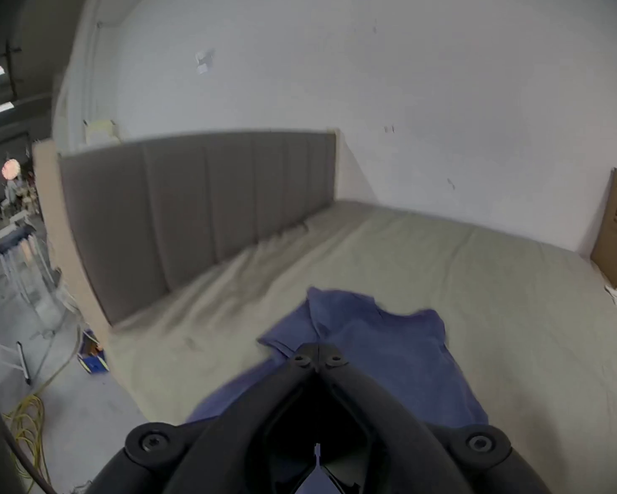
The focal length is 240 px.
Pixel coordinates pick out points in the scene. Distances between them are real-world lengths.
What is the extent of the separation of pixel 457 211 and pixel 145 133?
3.03 metres

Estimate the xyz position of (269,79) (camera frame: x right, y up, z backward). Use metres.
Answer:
(-0.247, 1.016, -1.203)

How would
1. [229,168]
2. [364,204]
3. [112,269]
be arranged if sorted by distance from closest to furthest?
[112,269]
[229,168]
[364,204]

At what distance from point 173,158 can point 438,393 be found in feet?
2.12

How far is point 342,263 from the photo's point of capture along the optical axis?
64.9cm

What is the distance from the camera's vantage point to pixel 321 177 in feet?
3.44

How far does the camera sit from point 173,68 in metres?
1.54

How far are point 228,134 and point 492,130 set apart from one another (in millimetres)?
1082

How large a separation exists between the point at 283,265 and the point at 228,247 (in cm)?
16.5

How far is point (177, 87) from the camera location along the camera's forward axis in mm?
1595

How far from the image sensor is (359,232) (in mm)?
842

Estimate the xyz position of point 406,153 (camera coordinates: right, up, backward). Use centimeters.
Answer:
(47.3, 45.2, -102.8)

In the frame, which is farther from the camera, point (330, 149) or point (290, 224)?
point (330, 149)

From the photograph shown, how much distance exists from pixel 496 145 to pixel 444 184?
0.33 metres

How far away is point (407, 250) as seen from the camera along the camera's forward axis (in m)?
0.71

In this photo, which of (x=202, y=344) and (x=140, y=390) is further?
(x=202, y=344)

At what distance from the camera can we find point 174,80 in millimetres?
1585

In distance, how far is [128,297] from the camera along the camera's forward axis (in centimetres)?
40.3

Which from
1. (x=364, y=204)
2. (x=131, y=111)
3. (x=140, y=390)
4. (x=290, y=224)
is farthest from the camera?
(x=131, y=111)

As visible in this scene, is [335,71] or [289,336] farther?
[335,71]

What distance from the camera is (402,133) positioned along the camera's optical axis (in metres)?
1.00

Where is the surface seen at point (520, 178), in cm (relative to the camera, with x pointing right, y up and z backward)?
(97.5, 31.1, -77.7)

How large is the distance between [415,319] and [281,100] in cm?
134.1
